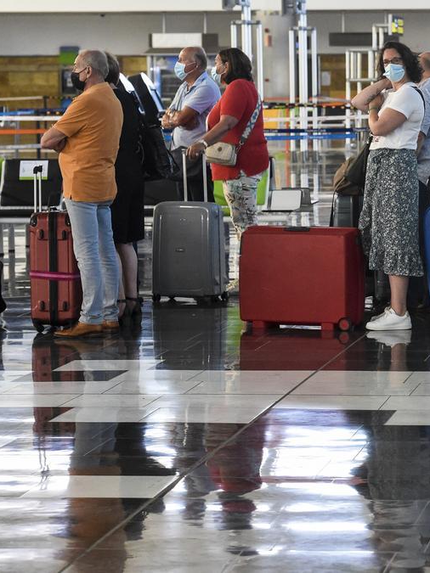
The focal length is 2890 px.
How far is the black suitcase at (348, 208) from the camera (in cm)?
1695.3
